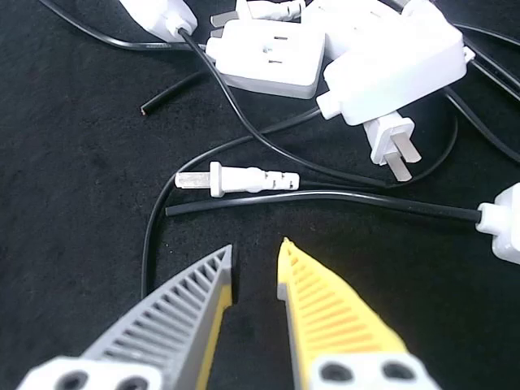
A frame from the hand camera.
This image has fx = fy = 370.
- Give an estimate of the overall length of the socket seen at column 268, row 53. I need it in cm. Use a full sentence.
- Measured along its longest side, the socket seen at column 268, row 53 is about 5.6 cm.
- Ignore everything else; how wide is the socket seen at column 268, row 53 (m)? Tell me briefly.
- The socket seen at column 268, row 53 measures 0.034 m across.
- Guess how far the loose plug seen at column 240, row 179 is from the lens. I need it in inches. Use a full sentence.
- The loose plug seen at column 240, row 179 is at a depth of 6.4 in.
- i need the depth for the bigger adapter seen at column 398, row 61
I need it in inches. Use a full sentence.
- From the lens, the bigger adapter seen at column 398, row 61 is about 5.5 in away.
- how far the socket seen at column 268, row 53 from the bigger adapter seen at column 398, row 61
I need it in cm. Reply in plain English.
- Straight-line distance, the socket seen at column 268, row 53 to the bigger adapter seen at column 398, row 61: 6.0 cm.
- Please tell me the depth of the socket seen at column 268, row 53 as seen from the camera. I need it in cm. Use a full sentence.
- From where the picture was taken, the socket seen at column 268, row 53 is about 17.4 cm away.
